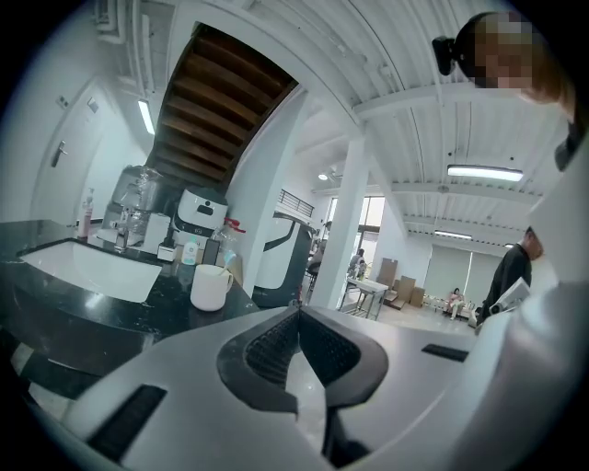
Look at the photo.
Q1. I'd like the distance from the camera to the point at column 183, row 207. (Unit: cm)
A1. 117 cm.

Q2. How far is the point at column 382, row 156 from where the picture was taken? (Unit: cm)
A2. 195 cm.

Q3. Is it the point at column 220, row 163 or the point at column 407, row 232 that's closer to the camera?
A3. The point at column 220, row 163.

